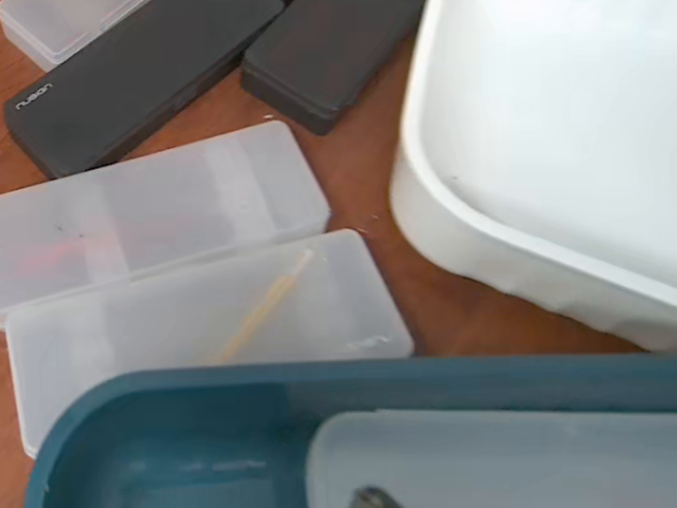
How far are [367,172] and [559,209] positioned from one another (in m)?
0.10

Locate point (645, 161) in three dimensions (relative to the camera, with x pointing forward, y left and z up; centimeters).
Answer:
(46.5, -16.5, 5.5)

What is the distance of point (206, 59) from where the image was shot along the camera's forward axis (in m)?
0.41

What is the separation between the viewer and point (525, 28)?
0.49 meters

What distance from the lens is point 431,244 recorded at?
38.2cm

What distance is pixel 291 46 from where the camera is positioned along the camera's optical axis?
1.387 feet

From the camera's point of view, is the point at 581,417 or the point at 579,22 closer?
the point at 581,417

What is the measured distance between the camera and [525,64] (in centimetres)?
48.0

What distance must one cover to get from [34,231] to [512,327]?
0.844ft

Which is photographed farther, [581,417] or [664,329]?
[664,329]

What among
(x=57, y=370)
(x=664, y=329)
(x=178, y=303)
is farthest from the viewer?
(x=664, y=329)

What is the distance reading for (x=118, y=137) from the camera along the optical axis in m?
0.37

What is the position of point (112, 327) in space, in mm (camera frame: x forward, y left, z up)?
(320, 113, -37)

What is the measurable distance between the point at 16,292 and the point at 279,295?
139 mm

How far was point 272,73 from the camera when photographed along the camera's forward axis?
410 mm

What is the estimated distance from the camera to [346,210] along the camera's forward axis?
1.337 ft

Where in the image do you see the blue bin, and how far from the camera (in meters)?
(189, 387), 0.270 meters

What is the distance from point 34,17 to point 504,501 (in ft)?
1.18
